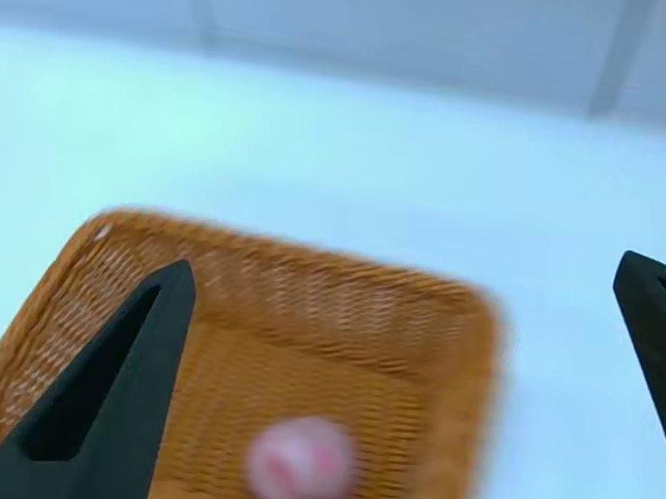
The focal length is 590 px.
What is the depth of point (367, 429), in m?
0.386
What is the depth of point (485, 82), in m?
0.521
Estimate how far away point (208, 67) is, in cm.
60.8
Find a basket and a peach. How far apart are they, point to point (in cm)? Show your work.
Basket: at (237, 398), depth: about 40.5 cm
Peach: at (301, 466), depth: about 33.1 cm
Difference in the image plane: about 5.6 cm
Depth difference = 40.5 - 33.1 = 7.4 cm
Straight-line distance = sqrt(difference in the image plane^2 + depth difference^2) = sqrt(5.6^2 + 7.4^2) = 9.3 cm
